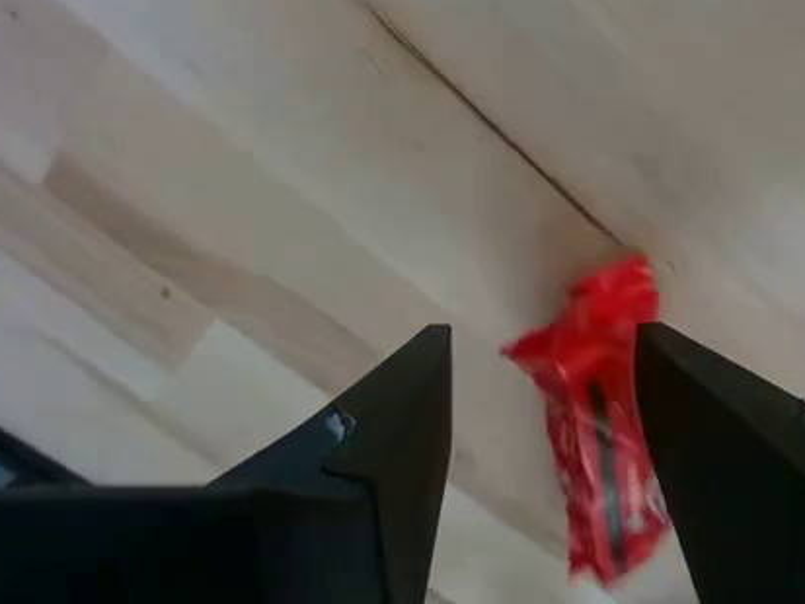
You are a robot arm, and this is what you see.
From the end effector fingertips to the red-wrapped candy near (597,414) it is 2 cm.
